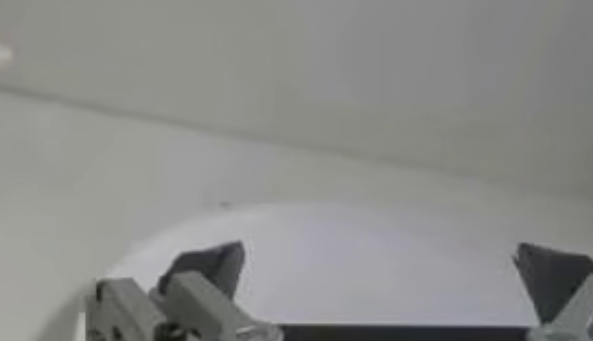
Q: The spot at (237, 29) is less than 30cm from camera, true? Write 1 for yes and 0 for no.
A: 0
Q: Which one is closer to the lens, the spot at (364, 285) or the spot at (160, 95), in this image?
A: The spot at (364, 285) is nearer the lens.
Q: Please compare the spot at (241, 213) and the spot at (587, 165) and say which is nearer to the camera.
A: Closer: the spot at (241, 213)
